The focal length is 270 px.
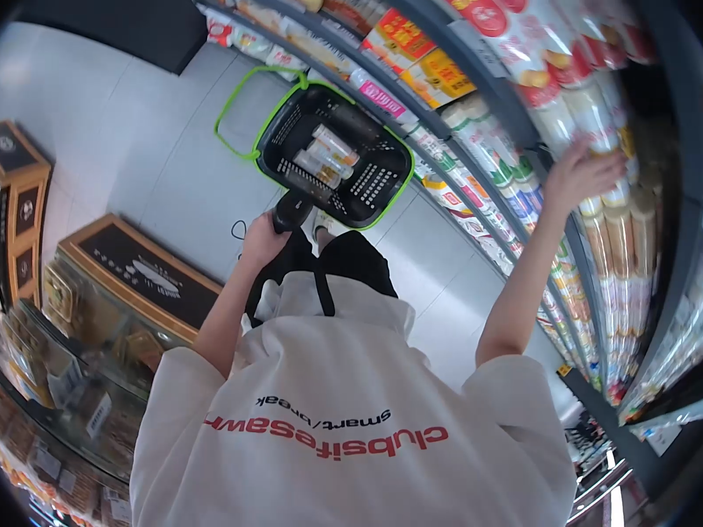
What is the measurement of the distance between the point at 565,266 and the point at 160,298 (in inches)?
65.00

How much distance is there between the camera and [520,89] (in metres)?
0.26

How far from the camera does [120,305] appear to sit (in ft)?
2.52

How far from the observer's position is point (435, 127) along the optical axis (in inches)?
23.41

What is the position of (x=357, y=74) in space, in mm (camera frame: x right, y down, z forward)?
(19, -543, 632)

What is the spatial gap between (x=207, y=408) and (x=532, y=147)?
0.60 meters

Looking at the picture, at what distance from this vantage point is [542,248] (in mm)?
319

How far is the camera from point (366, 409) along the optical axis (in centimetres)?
26.7

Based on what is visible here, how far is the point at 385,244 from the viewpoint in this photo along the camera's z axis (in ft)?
5.14

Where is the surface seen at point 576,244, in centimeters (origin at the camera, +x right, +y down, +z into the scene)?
(54.1, -4.1, 47.6)

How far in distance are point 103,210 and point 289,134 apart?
4.234ft

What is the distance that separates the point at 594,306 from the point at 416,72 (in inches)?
35.87

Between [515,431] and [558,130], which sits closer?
[515,431]

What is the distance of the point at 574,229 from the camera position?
0.43 meters

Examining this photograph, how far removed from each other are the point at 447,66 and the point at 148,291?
4.229ft

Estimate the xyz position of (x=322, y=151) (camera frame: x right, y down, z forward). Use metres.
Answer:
(-0.132, -0.510, 1.143)

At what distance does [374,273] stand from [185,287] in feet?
3.16

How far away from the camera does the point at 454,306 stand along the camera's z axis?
1.88 metres

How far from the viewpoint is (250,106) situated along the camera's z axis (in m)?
1.09
